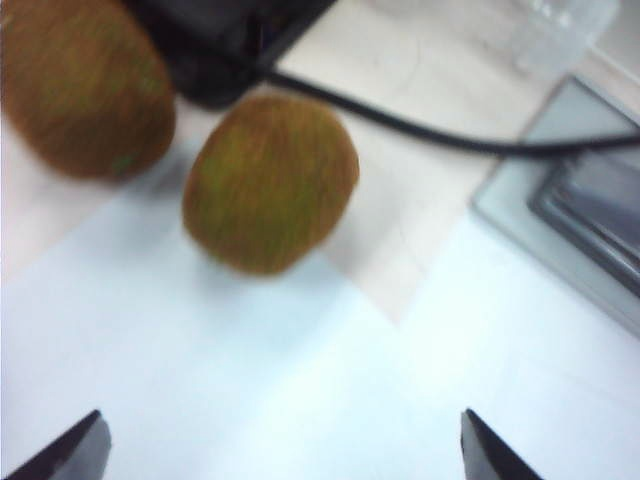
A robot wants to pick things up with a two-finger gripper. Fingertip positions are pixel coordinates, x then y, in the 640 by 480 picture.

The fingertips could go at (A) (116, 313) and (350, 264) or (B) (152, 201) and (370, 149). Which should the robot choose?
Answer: B

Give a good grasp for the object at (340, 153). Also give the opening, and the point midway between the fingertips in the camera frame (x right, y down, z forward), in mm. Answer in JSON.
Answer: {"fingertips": [[155, 199], [380, 193]], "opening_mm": 86, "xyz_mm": [-21, -16, 176]}

